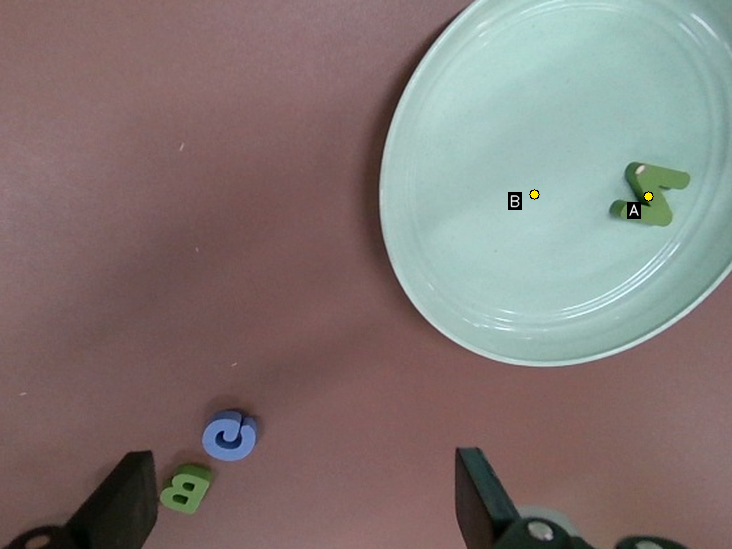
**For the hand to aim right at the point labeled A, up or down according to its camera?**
Up.

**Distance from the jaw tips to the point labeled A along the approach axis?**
About 4.2 inches.

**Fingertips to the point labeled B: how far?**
About 7.1 inches.

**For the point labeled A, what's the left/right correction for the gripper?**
Right: 6.8 inches.

